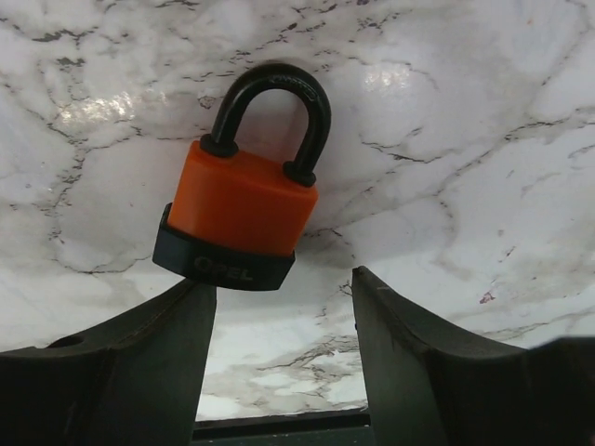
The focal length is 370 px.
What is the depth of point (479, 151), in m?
0.125
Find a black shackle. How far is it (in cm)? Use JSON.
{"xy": [270, 76], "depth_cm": 9.8}
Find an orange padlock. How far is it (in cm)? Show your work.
Location: (232, 227)
Edge pixels: (211, 283), (293, 66)
Apparent size = √((293 - 211)² + (283 - 66)²) = 232 px
Actual size ≈ 6.8 cm
Depth = focal length × actual size / apparent size = 370 × 6.8 / 232 = 10.8 cm
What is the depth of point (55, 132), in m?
0.111
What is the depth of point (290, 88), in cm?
10.0
